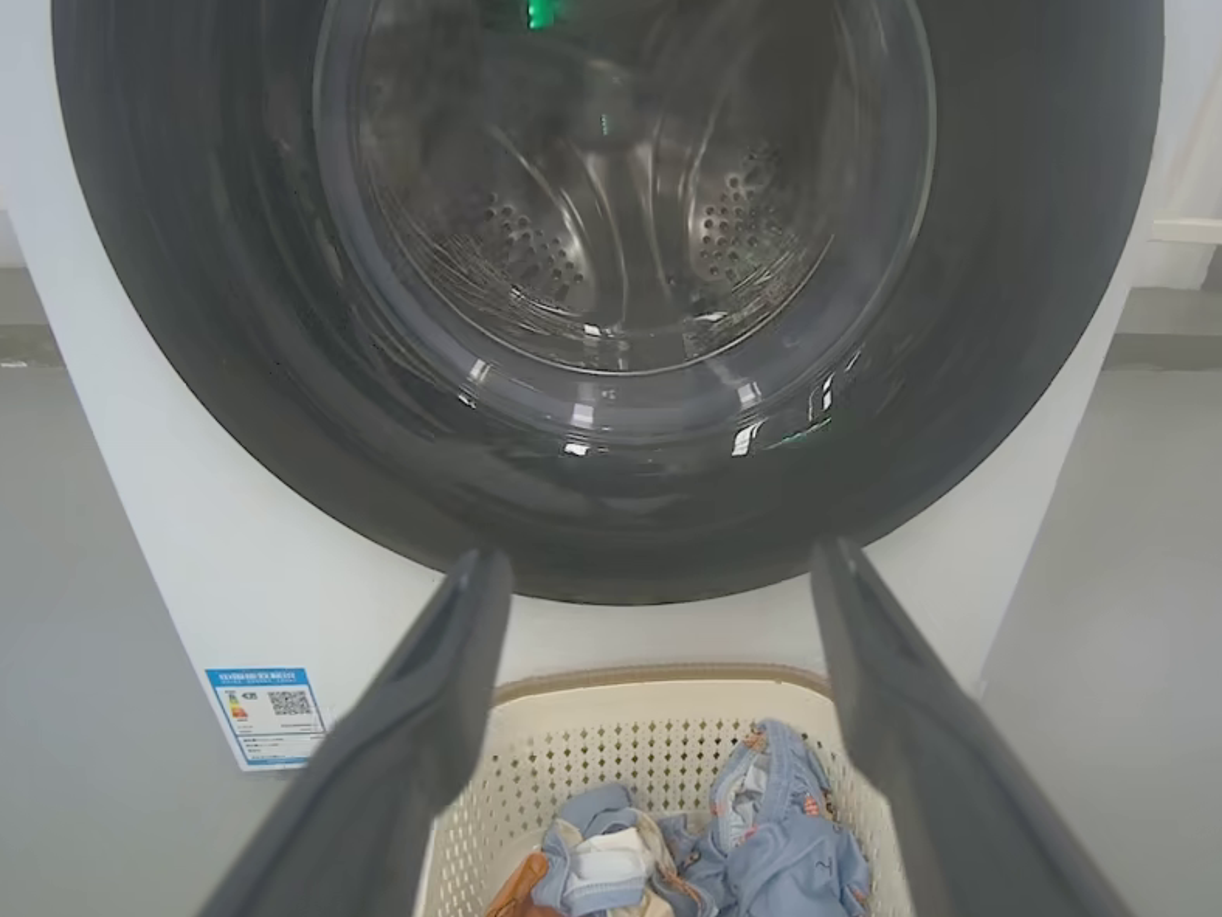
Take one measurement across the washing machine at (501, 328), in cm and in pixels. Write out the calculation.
Real size ≈ 57.9 cm
Opposite edges: (55, 328), (1112, 328)
Apparent size = 1112 - 55 = 1057 px
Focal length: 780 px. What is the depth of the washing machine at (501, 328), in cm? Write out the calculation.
Distance = focal length · real size / apparent size = 780 · 57.9 / 1057 = 42.7 cm
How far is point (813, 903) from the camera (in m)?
0.453
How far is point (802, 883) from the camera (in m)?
0.460
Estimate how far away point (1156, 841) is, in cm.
57.7
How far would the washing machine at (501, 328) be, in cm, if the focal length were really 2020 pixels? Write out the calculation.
Distance = focal length · real size / apparent size = 2020 · 57.9 / 1057 = 110.7 cm
